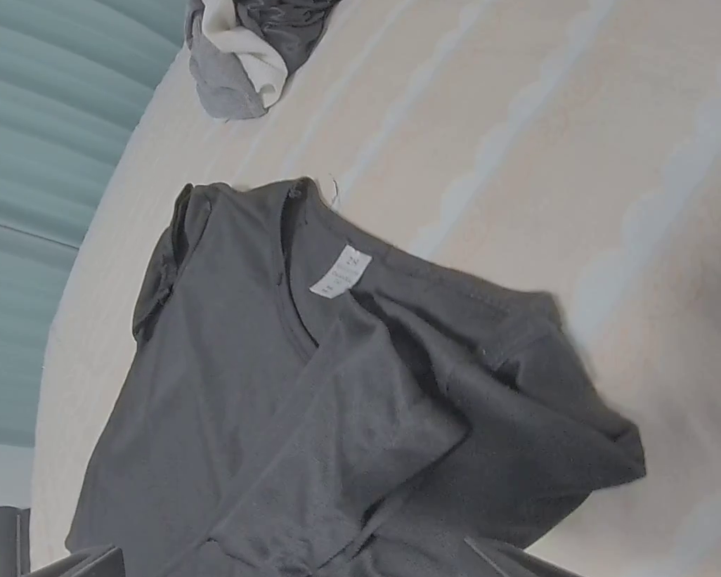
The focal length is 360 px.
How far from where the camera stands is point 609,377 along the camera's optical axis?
0.11m

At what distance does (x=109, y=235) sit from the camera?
0.75m

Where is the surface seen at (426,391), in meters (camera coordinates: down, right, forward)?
(0.037, 0.025, 0.133)

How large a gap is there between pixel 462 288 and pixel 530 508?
86 mm

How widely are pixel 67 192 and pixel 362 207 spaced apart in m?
1.66

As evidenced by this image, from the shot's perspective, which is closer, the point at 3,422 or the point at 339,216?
the point at 339,216

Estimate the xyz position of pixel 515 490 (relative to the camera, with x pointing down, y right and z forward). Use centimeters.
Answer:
(6.3, 5.4, 10.7)

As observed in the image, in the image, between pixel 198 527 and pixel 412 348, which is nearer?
pixel 412 348

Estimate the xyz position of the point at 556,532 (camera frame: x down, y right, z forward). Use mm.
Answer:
(76, 70, 100)

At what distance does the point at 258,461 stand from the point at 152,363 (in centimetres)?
20.3

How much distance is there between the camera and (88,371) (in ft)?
1.68

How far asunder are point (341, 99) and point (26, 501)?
2.76m

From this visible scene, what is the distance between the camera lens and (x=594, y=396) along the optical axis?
0.11 meters

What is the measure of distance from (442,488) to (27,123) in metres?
1.76

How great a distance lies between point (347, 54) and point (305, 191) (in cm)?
13.9

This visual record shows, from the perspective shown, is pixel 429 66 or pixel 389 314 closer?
pixel 389 314

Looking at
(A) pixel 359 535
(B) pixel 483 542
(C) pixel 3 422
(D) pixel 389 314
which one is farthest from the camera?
(C) pixel 3 422

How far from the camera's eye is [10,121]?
986 mm

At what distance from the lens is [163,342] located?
0.32m

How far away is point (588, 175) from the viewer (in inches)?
5.45

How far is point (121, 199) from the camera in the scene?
0.76 m

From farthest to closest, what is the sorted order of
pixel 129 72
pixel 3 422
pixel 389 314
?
1. pixel 3 422
2. pixel 129 72
3. pixel 389 314

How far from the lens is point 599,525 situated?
3.68 inches
